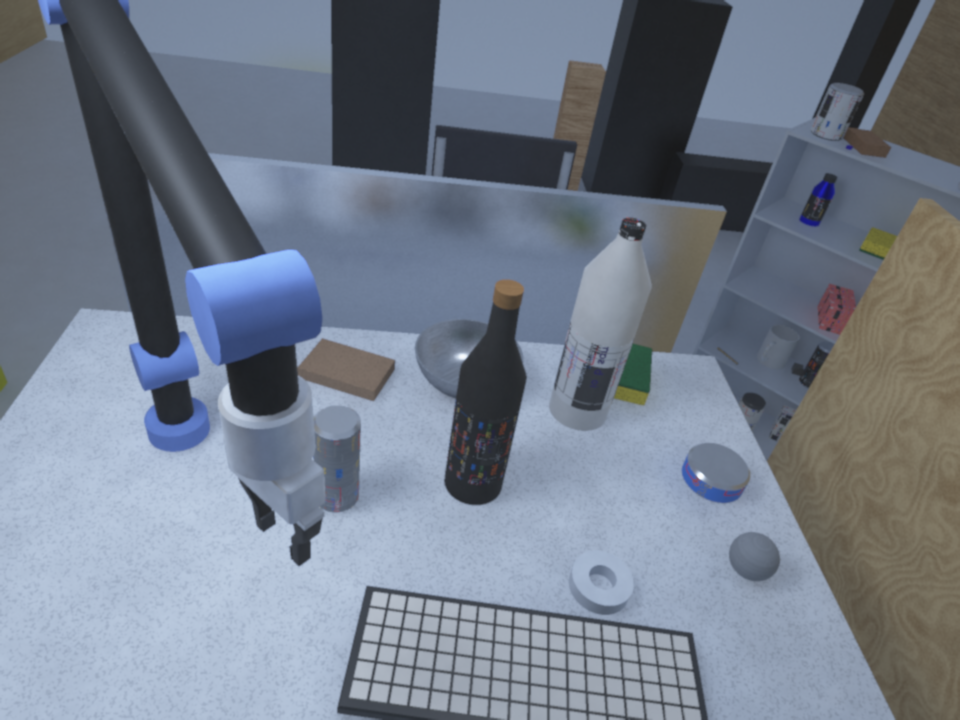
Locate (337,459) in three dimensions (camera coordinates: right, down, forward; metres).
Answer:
(-0.158, 0.110, 0.746)

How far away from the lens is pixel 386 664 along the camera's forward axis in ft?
2.170

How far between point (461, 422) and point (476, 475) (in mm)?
78

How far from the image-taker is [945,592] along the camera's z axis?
0.904m

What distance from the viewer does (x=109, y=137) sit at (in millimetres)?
624

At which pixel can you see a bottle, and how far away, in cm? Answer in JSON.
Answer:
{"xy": [487, 404], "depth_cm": 73.7}

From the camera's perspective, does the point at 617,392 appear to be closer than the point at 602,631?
No

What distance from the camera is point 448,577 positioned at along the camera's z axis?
76.1cm

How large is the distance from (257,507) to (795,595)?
635mm

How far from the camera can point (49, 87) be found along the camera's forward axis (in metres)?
3.954

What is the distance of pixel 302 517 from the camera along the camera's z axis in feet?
1.571

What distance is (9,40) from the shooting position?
13.820 feet

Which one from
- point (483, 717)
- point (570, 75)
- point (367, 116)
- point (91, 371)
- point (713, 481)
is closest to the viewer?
point (483, 717)

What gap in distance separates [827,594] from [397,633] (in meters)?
0.516

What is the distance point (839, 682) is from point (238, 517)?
0.689m

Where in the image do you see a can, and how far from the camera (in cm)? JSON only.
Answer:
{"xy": [715, 472], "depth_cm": 89.5}

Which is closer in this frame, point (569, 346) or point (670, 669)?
point (670, 669)

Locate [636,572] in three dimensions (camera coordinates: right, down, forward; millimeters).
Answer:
(185, 252, 799)

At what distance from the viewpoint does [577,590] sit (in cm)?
75.1
